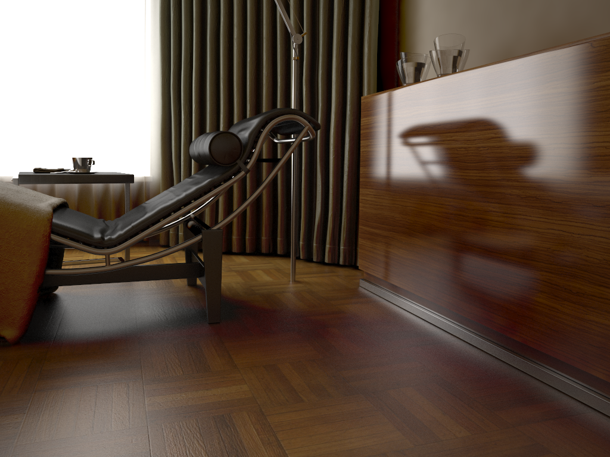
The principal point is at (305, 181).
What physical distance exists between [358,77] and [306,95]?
12.9 inches

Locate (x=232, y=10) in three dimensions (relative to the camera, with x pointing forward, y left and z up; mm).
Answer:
(3302, 454, 1073)

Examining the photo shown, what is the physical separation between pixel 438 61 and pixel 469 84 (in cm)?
37

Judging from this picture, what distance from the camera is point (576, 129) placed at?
130cm

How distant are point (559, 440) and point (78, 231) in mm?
1522

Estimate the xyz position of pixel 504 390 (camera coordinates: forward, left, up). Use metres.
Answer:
(1.37, -0.52, -0.54)

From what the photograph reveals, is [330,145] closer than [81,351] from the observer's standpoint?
No

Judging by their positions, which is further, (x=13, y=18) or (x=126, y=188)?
(x=13, y=18)

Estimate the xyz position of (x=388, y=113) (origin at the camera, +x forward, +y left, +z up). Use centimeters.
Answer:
(221, -35, 29)

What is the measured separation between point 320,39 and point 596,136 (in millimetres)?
1995

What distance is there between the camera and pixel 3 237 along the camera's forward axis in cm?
167

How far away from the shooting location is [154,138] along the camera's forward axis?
3595mm

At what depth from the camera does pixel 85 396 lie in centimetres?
131

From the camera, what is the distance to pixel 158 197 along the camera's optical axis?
2.29 metres

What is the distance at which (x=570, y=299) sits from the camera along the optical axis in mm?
1323

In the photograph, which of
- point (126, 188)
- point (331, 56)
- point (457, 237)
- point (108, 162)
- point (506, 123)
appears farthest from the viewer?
point (108, 162)

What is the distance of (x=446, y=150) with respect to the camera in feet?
5.98

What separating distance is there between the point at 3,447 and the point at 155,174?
2639 millimetres

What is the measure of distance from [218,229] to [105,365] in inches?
23.1

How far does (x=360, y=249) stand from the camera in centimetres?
248

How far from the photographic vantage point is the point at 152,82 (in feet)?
11.7

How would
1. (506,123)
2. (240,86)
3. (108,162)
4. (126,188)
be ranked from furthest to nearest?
(108,162) → (240,86) → (126,188) → (506,123)

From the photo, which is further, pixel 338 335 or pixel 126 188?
pixel 126 188
